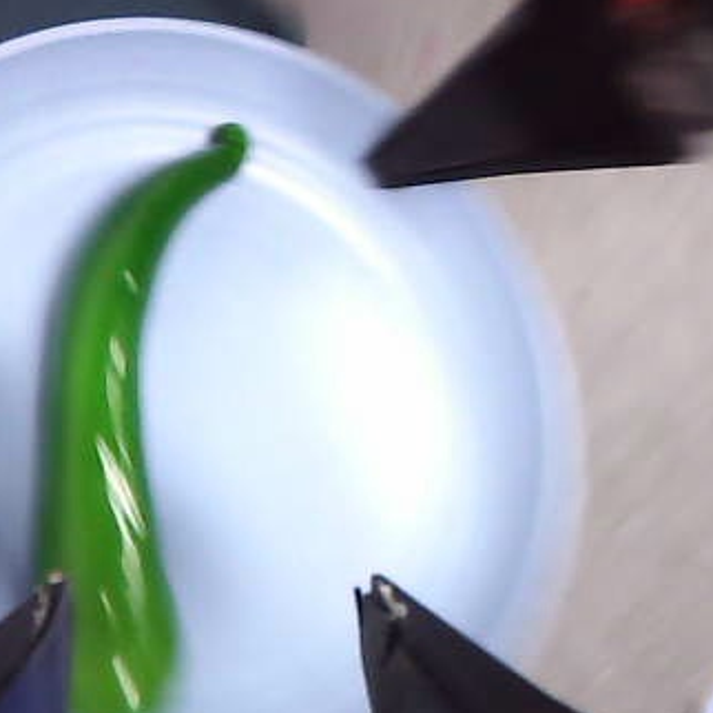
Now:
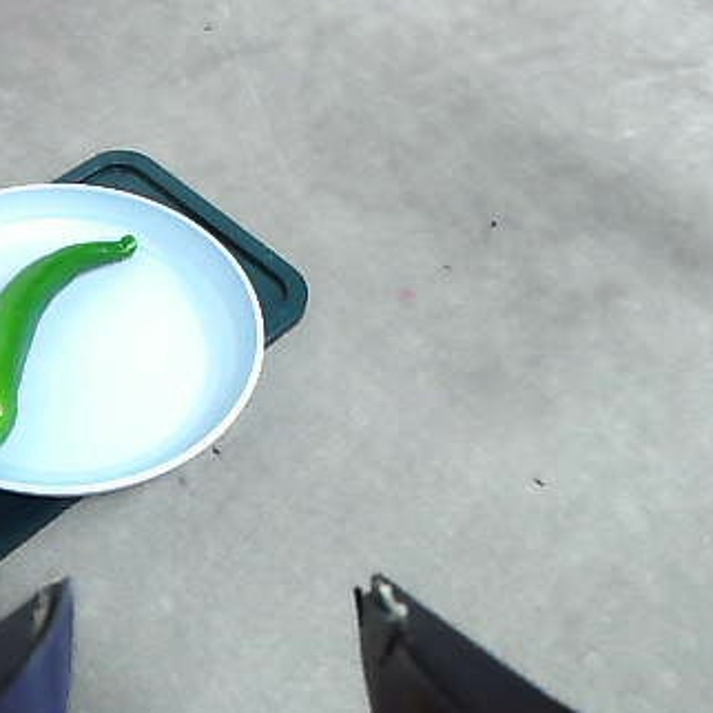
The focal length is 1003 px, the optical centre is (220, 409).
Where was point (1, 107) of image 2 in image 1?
out of view
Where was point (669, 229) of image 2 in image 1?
out of view
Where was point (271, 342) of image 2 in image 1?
hidden
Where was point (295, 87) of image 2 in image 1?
out of view
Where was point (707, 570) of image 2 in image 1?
out of view
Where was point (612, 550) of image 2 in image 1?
[663, 395]
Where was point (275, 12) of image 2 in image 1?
out of view
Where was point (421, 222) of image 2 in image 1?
out of view
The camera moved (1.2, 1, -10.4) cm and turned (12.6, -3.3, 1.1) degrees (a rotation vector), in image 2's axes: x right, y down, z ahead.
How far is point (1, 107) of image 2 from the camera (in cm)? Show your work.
In image 1: out of view, so can't triangulate
Depth ≈ 62.7 cm
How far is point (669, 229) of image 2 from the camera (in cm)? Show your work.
In image 1: out of view, so can't triangulate
Depth ≈ 64.2 cm
